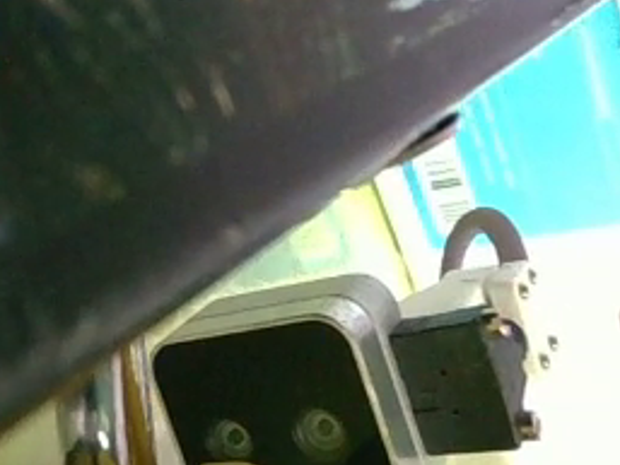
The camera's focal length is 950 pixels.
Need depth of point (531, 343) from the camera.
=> About 18.4 cm
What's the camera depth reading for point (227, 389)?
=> About 17.0 cm
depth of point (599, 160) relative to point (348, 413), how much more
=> About 24.8 cm
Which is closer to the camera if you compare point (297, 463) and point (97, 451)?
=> Point (97, 451)
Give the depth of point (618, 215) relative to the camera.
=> About 42.6 cm
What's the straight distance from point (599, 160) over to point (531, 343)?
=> About 24.6 cm
